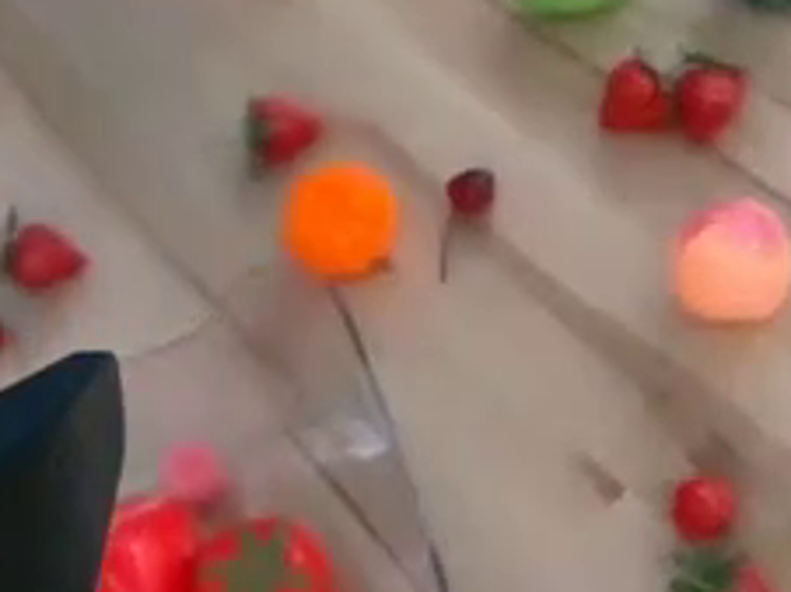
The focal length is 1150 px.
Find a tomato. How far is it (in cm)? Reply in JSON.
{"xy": [264, 562], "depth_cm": 42.3}
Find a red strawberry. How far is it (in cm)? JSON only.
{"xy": [635, 103], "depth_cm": 52.1}
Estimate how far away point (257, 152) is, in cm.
56.5
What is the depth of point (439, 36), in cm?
59.5
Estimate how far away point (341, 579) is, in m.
0.465
